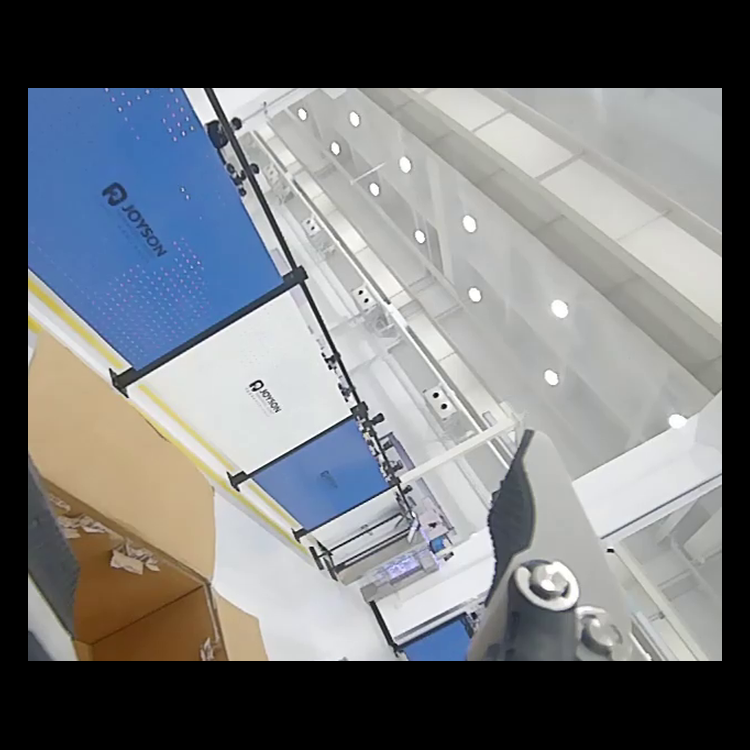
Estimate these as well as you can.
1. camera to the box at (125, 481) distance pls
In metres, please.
The camera is 0.44 m from the box at (125, 481).
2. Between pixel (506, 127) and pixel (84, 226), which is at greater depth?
Pixel (506, 127).
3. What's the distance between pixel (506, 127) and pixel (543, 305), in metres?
My estimate is 2.86 m.
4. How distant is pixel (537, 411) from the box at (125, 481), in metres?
Best guess: 8.97 m.
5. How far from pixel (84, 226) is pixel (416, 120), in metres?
Approximately 8.85 m.
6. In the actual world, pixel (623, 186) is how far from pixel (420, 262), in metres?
About 3.32 m, straight-line.
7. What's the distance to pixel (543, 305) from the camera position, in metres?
Around 9.18 m.
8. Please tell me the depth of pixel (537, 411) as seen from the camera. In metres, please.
Pixel (537, 411) sits about 8.96 m away.
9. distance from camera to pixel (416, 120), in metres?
About 9.75 m.
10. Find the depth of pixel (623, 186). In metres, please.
The depth is 8.30 m.
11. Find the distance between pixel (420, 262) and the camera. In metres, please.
Looks like 10.19 m.
